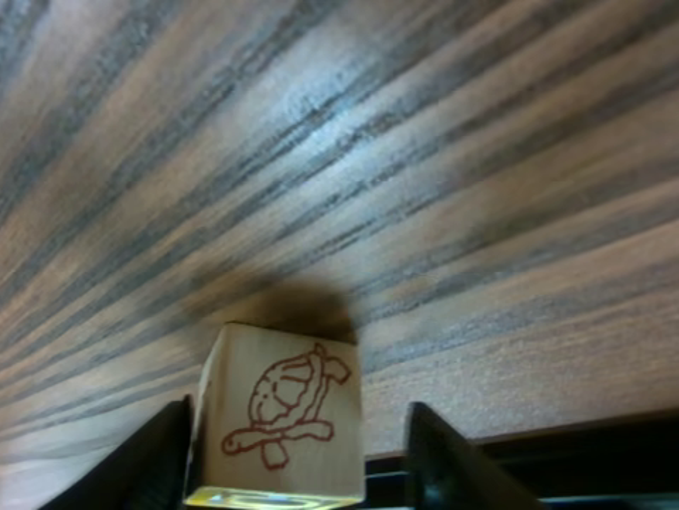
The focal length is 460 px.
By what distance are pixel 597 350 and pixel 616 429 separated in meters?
0.061

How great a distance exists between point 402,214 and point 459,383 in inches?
2.62

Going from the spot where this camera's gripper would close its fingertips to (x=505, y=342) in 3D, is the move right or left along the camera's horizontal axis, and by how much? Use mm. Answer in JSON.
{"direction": "right", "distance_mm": 42}

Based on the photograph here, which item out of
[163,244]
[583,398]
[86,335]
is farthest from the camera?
[583,398]

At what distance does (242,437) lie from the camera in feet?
0.245

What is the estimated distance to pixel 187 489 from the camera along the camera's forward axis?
0.249ft

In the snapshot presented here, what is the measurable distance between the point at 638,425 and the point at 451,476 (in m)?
0.103

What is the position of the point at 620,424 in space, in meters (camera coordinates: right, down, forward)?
(0.082, 0.050, 0.142)

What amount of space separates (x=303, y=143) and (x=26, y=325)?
7.7 centimetres

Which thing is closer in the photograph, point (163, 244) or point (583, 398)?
point (163, 244)

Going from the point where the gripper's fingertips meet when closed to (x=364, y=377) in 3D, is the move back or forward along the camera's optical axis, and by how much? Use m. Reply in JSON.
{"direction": "forward", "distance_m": 0.018}

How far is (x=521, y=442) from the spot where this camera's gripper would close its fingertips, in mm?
93

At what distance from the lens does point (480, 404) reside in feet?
0.423

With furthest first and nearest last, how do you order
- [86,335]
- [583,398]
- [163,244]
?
1. [583,398]
2. [86,335]
3. [163,244]

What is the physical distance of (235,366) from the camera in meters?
0.080

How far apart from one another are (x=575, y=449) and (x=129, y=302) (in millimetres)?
139

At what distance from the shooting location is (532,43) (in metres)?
0.042

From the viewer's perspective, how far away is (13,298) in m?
0.081

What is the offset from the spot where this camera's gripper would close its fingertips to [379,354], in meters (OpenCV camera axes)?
(0.017, -0.013, 0.006)

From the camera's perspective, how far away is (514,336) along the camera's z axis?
0.093 meters

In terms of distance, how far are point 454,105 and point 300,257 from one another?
0.107ft

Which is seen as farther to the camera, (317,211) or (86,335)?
(86,335)

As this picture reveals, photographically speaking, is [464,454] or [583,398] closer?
[464,454]

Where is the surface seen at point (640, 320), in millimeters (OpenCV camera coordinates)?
(54, 12, 87)

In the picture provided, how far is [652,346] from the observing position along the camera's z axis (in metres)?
0.096

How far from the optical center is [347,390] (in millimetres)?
88

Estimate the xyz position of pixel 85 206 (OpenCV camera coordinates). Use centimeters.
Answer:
(-3.4, -0.7, 5.9)
